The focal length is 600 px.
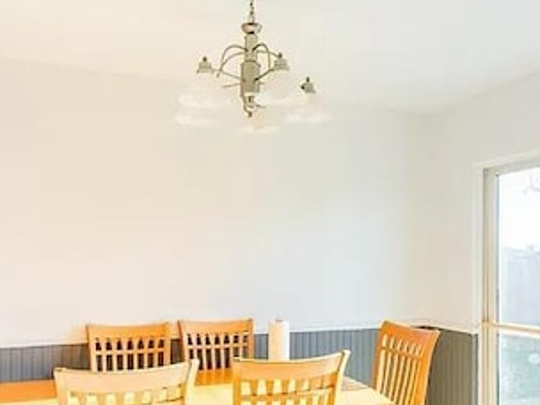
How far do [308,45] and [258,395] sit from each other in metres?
1.71

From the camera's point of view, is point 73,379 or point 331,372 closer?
point 73,379

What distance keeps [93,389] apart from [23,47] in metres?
1.88

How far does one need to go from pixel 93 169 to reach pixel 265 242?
110 cm

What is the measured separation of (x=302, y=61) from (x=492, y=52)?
0.94 m

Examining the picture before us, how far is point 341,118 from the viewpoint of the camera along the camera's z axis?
400 centimetres

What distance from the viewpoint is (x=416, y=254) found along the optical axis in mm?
4138

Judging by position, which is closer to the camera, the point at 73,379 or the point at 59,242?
the point at 73,379

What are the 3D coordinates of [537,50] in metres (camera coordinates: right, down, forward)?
(1.31, -0.73, 3.09)

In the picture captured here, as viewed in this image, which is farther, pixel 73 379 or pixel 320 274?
pixel 320 274

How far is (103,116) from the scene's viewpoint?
336 centimetres

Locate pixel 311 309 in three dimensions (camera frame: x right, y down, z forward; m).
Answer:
(0.26, 0.69, 3.77)

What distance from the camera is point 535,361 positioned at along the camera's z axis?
3418mm

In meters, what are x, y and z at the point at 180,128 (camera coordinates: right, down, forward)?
(-0.52, -0.41, 3.53)

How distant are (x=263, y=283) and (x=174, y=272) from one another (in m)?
0.56

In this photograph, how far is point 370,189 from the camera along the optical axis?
159 inches

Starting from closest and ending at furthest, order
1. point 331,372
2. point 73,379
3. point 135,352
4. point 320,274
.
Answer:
point 73,379 → point 331,372 → point 135,352 → point 320,274

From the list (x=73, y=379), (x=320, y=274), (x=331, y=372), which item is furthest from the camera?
(x=320, y=274)

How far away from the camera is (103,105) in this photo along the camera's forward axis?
132 inches

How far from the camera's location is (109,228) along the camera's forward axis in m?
3.30

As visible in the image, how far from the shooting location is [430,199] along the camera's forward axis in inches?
164

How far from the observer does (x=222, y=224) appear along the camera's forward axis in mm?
3572

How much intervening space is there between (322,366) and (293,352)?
1.56 m
